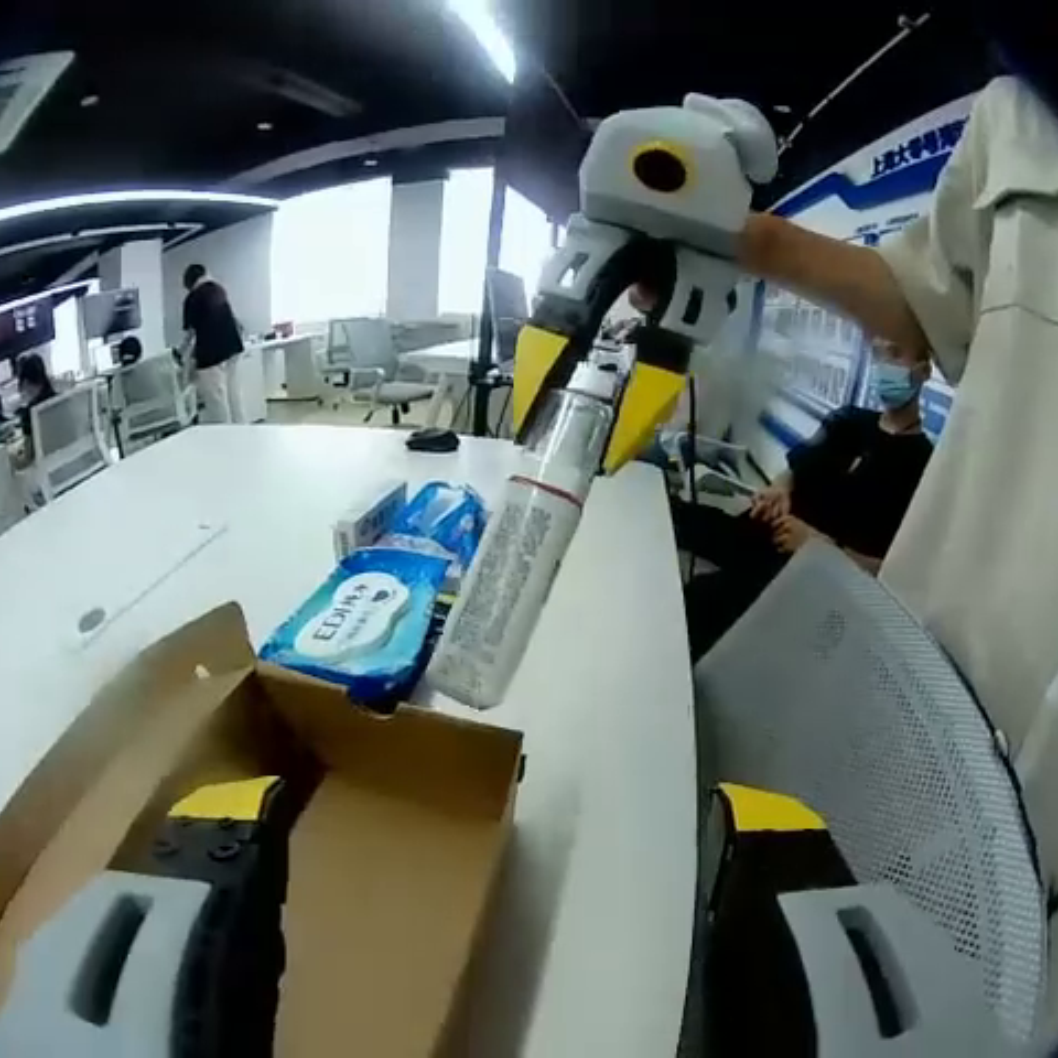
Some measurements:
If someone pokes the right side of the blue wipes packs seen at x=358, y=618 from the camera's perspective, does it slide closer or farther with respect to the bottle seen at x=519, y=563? farther
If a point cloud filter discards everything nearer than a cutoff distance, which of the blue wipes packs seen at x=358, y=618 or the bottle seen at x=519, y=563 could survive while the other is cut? the blue wipes packs
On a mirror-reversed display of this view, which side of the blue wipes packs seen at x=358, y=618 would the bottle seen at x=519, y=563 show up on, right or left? left
